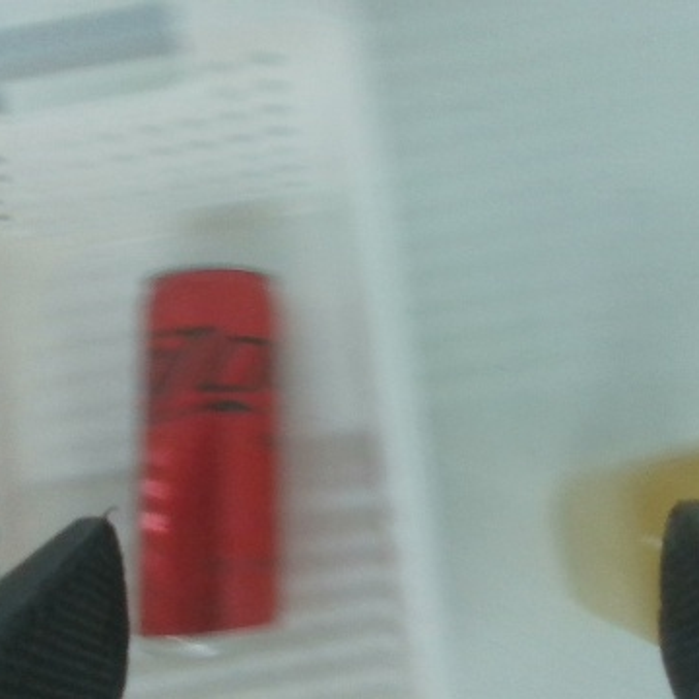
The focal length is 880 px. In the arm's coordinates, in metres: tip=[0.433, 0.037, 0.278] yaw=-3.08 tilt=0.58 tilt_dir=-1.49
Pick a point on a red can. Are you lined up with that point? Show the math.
Red can: at (210, 428)
Where the gripper would land: (396, 540)
Error right in the image ≈ -0.065 m
Error up in the image ≈ 0.044 m
Image right, in the arm's axes = (cos(yaw), sin(yaw)) = (cos(-3.08), sin(-3.08)) = (-0.998, -0.062)
Image up, in the arm's axes = (-sin(yaw), cos(yaw)) = (0.062, -0.998)
Move = error right * image right + error up * image up = -0.065 * (-0.998, -0.062) + 0.044 * (0.062, -0.998) = (0.068, -0.040) m
New position = tip + move = (0.433, 0.037) + (0.068, -0.040) = (0.501, -0.003) m
Length of the move = sqrt(0.068^2 + (-0.040)^2) = 0.079 m
Lined up (within 0.02 m)? 0.079 >= 0.02, so no
